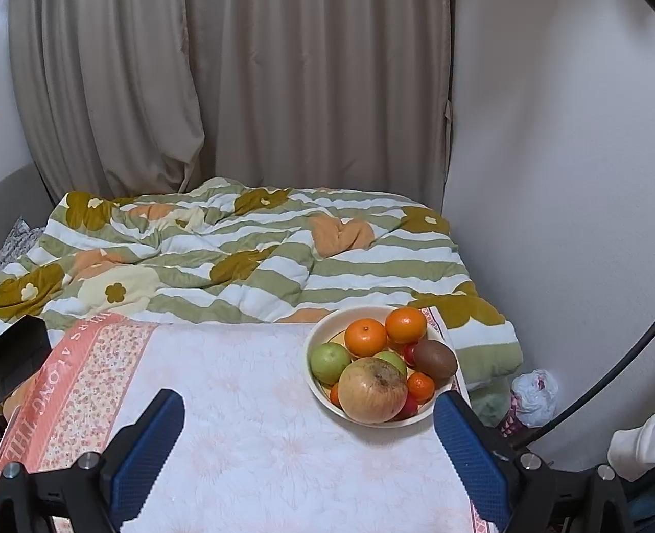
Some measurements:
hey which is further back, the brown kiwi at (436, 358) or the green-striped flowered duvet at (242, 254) Looks like the green-striped flowered duvet.
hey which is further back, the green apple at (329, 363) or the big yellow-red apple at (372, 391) Looks like the green apple.
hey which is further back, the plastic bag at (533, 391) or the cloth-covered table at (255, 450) Looks like the plastic bag.
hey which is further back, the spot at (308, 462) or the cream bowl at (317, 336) Looks like the cream bowl at (317, 336).
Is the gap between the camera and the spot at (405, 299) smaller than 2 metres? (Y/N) Y
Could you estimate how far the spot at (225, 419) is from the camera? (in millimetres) 339 millimetres, roughly.
